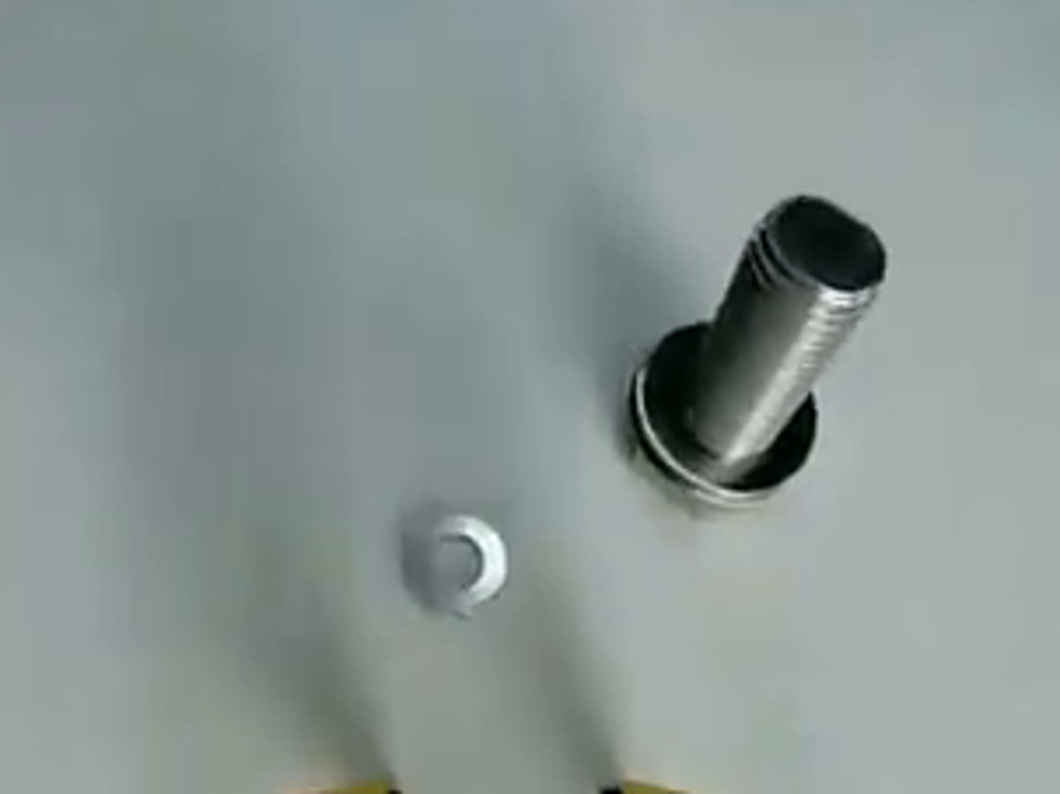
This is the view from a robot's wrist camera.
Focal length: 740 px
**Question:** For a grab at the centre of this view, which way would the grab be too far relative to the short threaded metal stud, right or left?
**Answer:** left

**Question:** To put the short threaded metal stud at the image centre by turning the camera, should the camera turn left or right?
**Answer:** right

